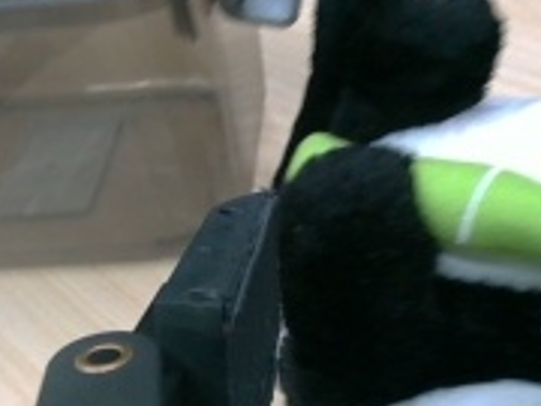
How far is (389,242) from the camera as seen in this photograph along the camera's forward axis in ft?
0.403

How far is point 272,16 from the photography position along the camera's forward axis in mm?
211

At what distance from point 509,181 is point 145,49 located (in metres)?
0.115

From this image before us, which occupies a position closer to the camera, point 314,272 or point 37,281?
point 314,272

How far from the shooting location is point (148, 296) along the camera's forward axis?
0.871 feet

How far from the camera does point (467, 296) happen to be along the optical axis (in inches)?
4.95

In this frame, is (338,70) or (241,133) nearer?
(338,70)

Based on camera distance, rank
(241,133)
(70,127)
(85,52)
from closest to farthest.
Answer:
(85,52), (70,127), (241,133)

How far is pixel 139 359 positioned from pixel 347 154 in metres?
0.071

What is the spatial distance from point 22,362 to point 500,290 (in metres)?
0.192

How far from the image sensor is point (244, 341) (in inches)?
3.00

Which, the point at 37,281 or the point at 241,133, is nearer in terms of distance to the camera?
the point at 241,133

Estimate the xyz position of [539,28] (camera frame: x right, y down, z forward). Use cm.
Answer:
(15.4, -10.0, 35.7)

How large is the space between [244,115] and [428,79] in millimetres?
132

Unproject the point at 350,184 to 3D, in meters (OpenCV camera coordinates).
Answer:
(0.016, -0.003, 0.124)

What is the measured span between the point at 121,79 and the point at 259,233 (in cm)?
13.0

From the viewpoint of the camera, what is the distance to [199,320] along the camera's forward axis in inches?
2.76

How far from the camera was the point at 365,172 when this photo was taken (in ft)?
0.411

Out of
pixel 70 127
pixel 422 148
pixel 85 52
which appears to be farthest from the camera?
pixel 70 127

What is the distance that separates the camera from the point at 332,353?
5.23 inches

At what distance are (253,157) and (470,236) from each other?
186 mm

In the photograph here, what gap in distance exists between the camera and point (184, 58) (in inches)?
7.76

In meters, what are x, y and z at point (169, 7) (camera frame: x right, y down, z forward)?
(-0.027, -0.054, 0.183)
